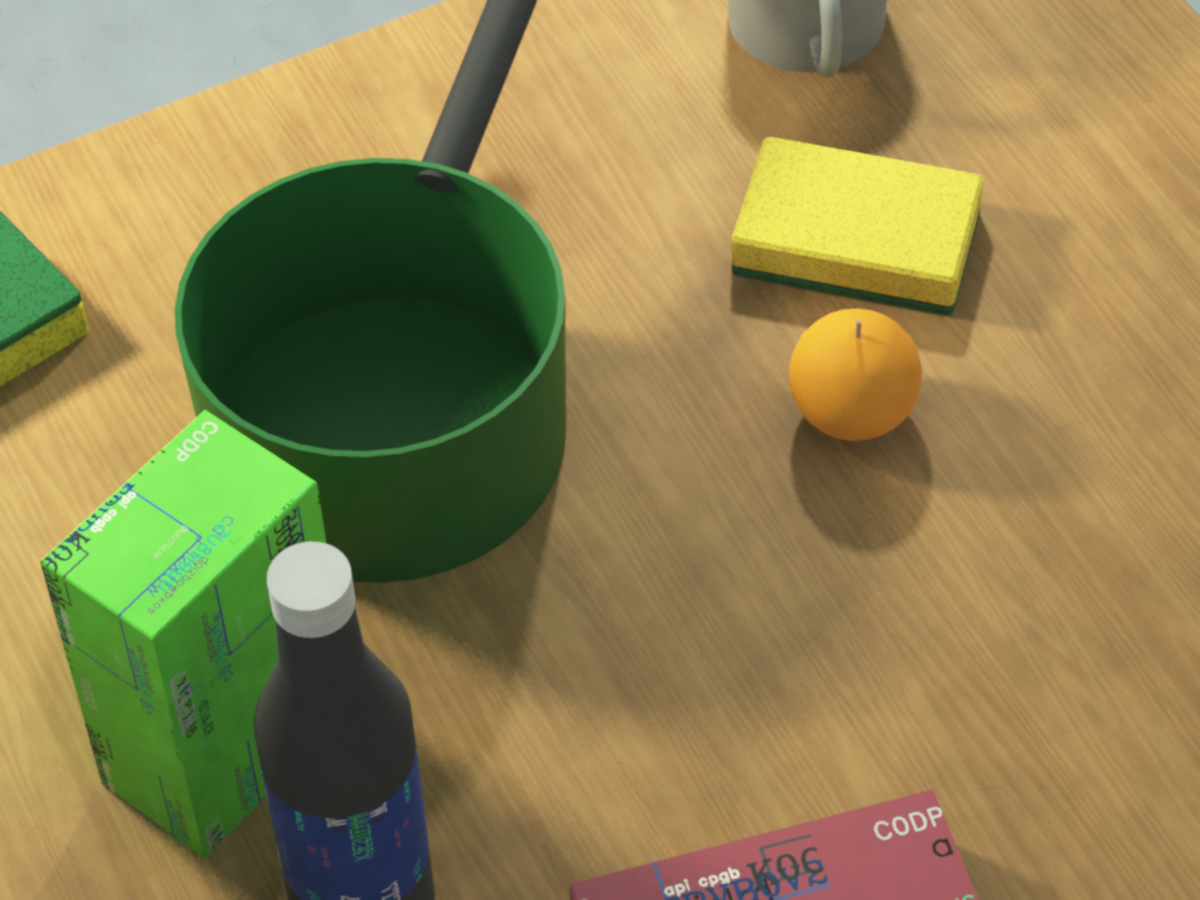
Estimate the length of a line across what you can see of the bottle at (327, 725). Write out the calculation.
Physical size ≈ 5.9 cm
Edge pixels: (254, 735), (411, 715)
Size in the image = √((411 − 254)² + (735 − 715)²) = 158 px
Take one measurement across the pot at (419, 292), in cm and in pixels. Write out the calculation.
Physical size ≈ 16.9 cm
Edge pixels: (175, 315), (562, 279)
Size in the image = √((562 − 175)² + (315 − 279)²) = 389 px
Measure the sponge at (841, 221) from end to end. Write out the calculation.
Physical size ≈ 10.9 cm
Edge pixels: (743, 203), (970, 246)
Size in the image = √((970 − 743)² + (246 − 203)²) = 231 px
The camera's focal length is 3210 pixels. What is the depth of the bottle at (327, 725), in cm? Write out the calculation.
Depth = focal length × physical size / size in the image = 3210 × 5.9 / 158 = 119.9 cm
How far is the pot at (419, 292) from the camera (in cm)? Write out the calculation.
Depth = focal length × physical size / size in the image = 3210 × 16.9 / 389 = 139.5 cm
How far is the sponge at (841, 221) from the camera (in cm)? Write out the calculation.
Depth = focal length × physical size / size in the image = 3210 × 10.9 / 231 = 151.5 cm
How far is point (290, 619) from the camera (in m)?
1.14
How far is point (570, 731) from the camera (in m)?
1.37
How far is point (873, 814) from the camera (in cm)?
130.8
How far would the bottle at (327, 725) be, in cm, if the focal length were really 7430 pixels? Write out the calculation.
Depth = focal length × physical size / size in the image = 7430 × 5.9 / 158 = 277.4 cm
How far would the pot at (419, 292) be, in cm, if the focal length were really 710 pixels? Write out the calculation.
Depth = focal length × physical size / size in the image = 710 × 16.9 / 389 = 30.8 cm
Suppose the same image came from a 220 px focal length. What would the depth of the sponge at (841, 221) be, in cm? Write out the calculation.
Depth = focal length × physical size / size in the image = 220 × 10.9 / 231 = 10.4 cm
